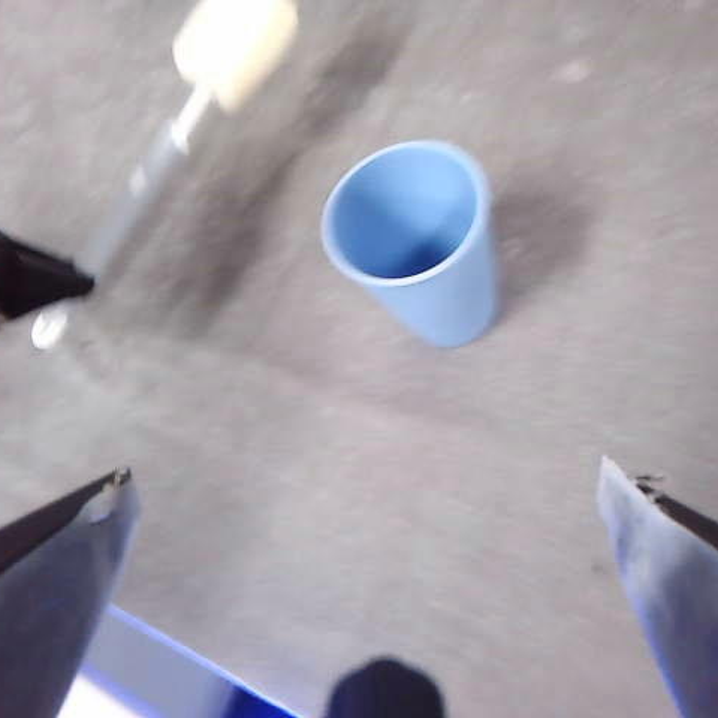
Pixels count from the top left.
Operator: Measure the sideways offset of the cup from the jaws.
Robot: Just about 0.020 metres right.
